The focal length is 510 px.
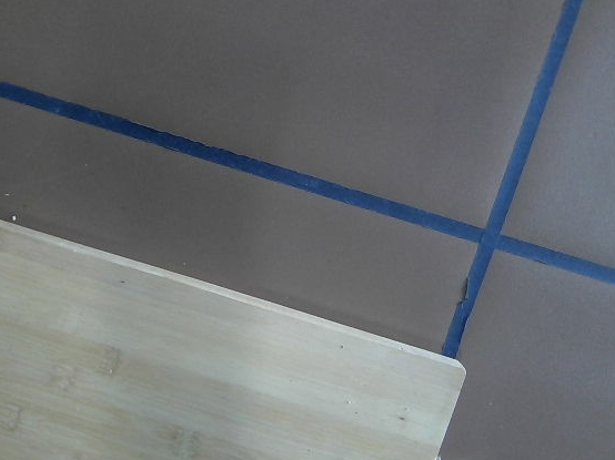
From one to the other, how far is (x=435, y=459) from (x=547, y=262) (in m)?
0.146

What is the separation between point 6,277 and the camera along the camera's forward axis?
310 millimetres

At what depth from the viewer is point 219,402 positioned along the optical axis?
0.324 metres

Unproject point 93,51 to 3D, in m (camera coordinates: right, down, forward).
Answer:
(-0.133, -0.112, 0.312)

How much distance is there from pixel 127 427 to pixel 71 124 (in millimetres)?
195

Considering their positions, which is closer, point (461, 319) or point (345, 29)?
point (345, 29)

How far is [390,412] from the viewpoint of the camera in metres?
0.329

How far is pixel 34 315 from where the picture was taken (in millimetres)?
313

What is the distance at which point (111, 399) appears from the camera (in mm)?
320

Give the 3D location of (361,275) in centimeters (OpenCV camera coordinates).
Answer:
(3.5, 2.9, 33.3)

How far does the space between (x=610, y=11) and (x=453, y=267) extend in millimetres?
185

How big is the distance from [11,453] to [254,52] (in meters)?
0.296

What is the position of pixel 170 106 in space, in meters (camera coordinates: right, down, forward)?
(-0.086, -0.078, 0.318)

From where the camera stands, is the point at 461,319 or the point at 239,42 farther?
the point at 461,319

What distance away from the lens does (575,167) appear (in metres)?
0.329

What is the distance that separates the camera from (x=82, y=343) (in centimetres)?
31.6

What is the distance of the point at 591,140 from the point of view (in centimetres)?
32.7

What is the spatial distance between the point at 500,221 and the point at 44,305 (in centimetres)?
29.1

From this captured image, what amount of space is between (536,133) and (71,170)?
0.968ft

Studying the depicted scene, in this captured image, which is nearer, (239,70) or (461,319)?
(239,70)

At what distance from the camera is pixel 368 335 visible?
32.8 cm
